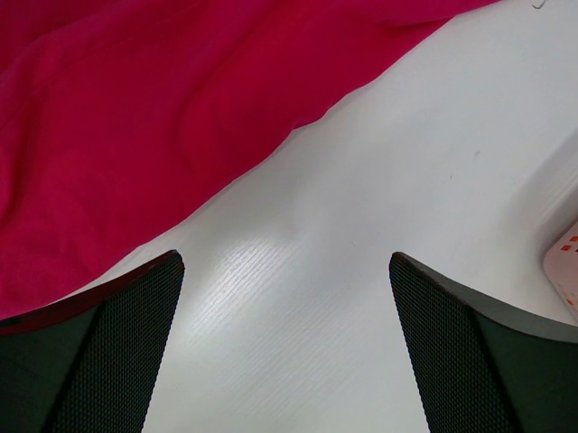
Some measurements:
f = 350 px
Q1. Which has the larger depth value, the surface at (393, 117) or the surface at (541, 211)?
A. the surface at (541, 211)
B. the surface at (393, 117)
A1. A

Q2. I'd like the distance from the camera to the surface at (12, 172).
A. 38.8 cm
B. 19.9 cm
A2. B

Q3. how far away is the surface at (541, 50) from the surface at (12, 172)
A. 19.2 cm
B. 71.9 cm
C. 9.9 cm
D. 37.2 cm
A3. D

